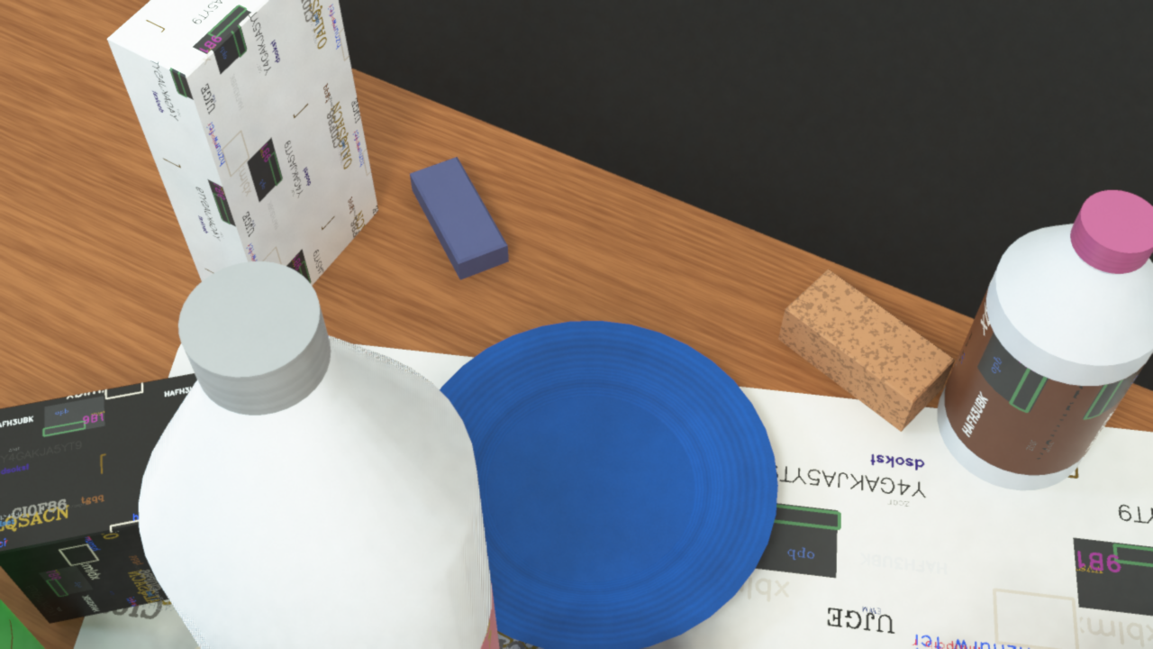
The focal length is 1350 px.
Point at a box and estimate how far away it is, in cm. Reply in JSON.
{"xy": [865, 349], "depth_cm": 62.2}
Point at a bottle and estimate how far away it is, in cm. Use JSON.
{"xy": [311, 486], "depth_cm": 30.9}
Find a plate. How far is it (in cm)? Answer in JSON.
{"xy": [612, 483], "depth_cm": 61.0}
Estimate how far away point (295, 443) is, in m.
0.30
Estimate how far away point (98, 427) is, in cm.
54.9
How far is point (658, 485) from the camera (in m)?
0.61
